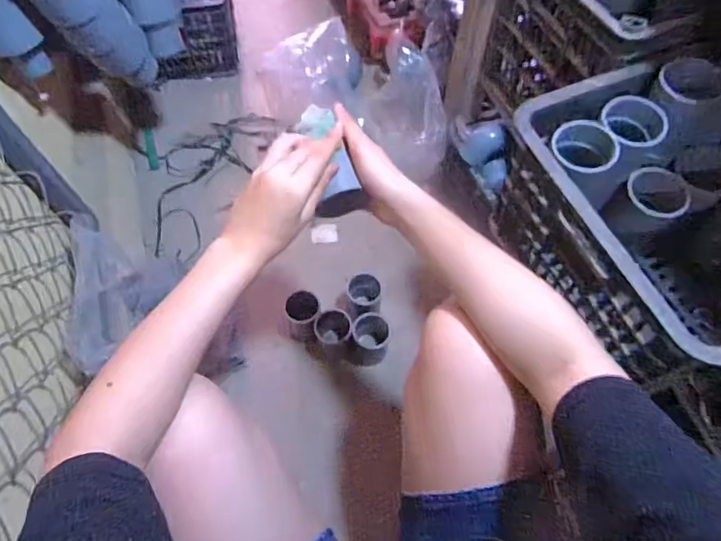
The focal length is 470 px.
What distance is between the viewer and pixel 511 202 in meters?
0.610

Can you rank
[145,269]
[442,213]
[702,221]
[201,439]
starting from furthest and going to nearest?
[145,269] → [702,221] → [442,213] → [201,439]

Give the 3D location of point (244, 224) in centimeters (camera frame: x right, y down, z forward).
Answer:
(-11.1, -4.4, 44.3)

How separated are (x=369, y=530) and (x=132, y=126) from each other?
1.051m

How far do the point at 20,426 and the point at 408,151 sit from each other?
0.826m

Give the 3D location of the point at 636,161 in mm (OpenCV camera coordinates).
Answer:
(328, -129, 564)

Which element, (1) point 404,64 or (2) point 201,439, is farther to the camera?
(1) point 404,64

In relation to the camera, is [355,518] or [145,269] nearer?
[355,518]

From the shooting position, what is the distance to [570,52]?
601 mm

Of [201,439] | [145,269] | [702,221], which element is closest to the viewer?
[201,439]

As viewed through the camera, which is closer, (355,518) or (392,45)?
(355,518)

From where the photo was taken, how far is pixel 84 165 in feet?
3.090

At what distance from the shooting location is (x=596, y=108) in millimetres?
510

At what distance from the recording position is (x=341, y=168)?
50.9 centimetres

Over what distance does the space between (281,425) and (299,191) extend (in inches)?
22.00

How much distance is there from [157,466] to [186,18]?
3.785ft

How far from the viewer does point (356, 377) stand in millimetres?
895

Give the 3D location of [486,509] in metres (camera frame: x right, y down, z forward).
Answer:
(0.117, 0.223, 0.430)

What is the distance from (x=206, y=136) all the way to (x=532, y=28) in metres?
0.793

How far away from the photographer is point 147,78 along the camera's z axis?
2.614ft

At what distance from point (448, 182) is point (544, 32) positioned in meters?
0.358

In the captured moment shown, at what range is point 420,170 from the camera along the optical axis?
101.6cm

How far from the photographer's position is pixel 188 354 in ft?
1.316
